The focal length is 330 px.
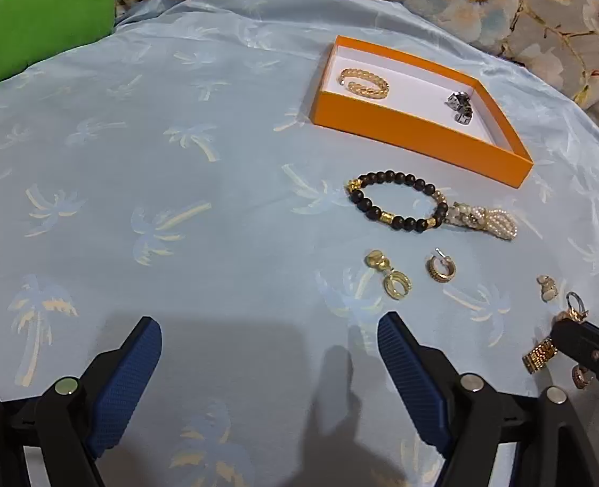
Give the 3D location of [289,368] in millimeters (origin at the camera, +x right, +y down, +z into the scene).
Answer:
(-3, 52, 130)

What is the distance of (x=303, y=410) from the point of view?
0.119m

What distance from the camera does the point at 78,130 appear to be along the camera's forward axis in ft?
0.690

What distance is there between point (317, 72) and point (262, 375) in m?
0.336

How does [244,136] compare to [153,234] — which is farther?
[244,136]

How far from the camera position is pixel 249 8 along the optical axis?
391mm

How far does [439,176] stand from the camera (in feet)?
0.802

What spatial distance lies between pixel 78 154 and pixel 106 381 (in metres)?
0.193

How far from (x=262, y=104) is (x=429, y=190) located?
0.161 metres

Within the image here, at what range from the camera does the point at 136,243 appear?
155 mm

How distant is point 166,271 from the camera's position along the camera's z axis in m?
0.148

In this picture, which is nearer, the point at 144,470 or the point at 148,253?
the point at 144,470

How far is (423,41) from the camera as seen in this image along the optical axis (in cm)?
38.8

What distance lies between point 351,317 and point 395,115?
17.0 cm

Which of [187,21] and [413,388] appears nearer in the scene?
[413,388]

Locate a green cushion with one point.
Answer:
(12, 15)

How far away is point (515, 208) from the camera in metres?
0.239

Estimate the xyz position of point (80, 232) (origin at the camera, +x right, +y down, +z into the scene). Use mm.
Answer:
(-120, -5, 151)
